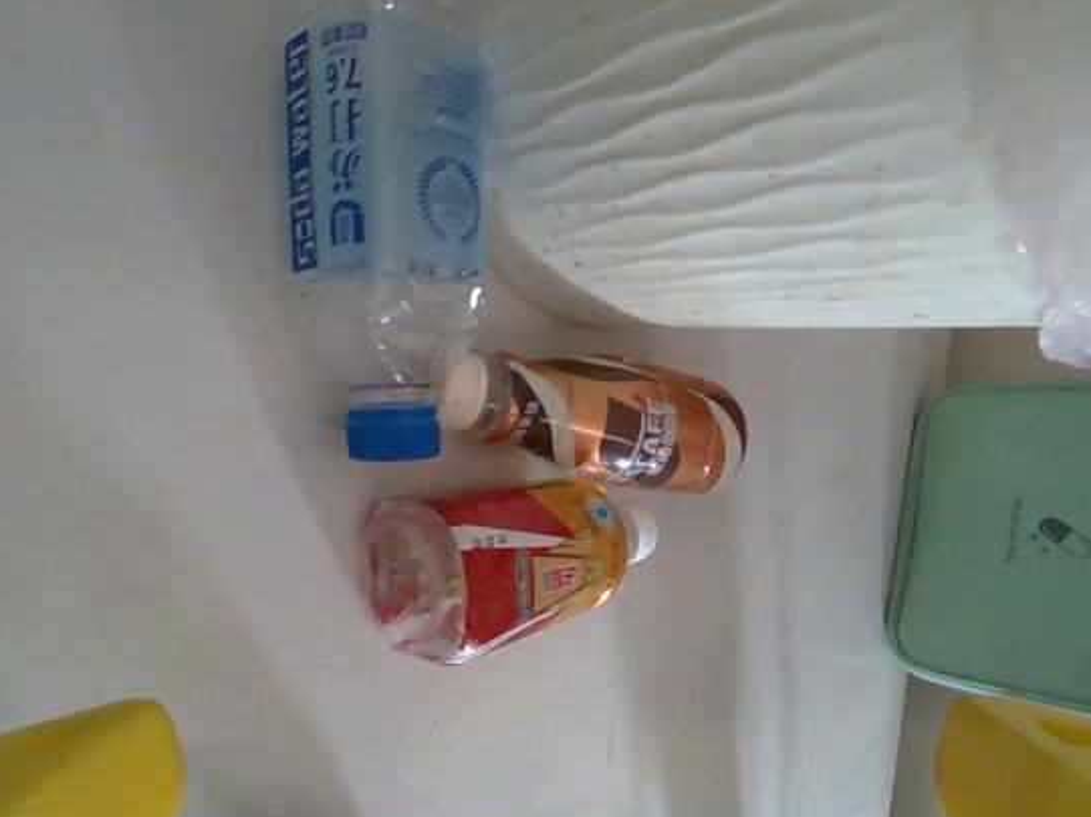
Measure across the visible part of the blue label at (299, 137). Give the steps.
Real size ~ 7.5 cm
Endpoints: (295, 37), (305, 269)
Apparent size = sqrt((305 - 295)**2 + (269 - 37)**2) = 232 px
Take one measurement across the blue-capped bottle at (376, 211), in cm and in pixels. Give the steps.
Real size ~ 6.5 cm
Endpoints: (289, 211), (485, 211)
Apparent size = 485 - 289 = 196 px
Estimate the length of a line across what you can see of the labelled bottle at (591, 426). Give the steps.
Real size ~ 5.3 cm
Endpoints: (585, 477), (602, 355)
Apparent size = sqrt((602 - 585)**2 + (477 - 355)**2) = 123 px
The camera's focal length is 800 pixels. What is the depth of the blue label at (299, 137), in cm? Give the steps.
Distance = focal length * real size / apparent size = 800 * 7.5 / 232 = 25.9 cm
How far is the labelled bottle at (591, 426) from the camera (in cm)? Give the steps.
Distance = focal length * real size / apparent size = 800 * 5.3 / 123 = 34.5 cm
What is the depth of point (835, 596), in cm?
60.5
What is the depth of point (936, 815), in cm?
72.8
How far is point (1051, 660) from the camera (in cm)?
58.9
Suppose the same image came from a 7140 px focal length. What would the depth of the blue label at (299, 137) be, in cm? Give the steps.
Distance = focal length * real size / apparent size = 7140 * 7.5 / 232 = 230.8 cm
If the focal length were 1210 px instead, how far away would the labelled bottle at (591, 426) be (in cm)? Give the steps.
Distance = focal length * real size / apparent size = 1210 * 5.3 / 123 = 52.1 cm
